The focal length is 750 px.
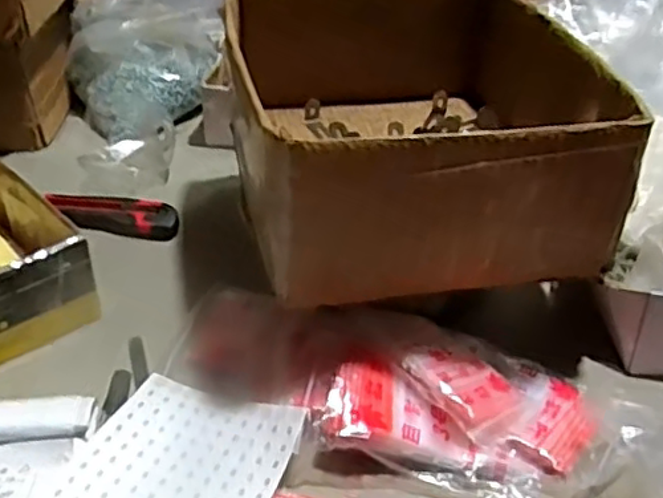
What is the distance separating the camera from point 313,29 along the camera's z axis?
0.693 meters

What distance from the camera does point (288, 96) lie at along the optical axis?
71.6 centimetres

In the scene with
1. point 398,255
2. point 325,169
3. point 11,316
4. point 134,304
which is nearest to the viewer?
point 325,169

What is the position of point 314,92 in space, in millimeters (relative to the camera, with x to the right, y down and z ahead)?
(-16, -150, 726)

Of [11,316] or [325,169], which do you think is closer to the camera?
[325,169]

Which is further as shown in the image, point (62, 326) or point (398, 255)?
point (62, 326)

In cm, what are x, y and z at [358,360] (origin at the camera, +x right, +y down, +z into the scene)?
(1.8, 7.5, 50.1)

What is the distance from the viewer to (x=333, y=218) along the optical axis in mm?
455

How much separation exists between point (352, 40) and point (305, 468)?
1.353ft

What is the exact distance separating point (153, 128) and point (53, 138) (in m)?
0.105

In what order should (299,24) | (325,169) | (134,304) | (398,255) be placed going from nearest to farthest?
1. (325,169)
2. (398,255)
3. (134,304)
4. (299,24)

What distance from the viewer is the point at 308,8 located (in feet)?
2.231

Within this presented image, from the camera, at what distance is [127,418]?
1.595ft

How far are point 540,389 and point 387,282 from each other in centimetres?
13.4

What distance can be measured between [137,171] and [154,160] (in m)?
0.024

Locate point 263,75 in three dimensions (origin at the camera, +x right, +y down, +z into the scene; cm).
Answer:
(-6.4, -16.1, 70.4)

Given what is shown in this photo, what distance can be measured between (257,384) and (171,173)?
33.2 cm

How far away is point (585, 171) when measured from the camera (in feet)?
1.541

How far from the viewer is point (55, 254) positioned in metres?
0.536

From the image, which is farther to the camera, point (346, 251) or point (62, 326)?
point (62, 326)

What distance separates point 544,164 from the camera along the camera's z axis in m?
0.457

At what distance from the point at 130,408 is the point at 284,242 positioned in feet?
0.508

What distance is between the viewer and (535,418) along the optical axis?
1.611 ft
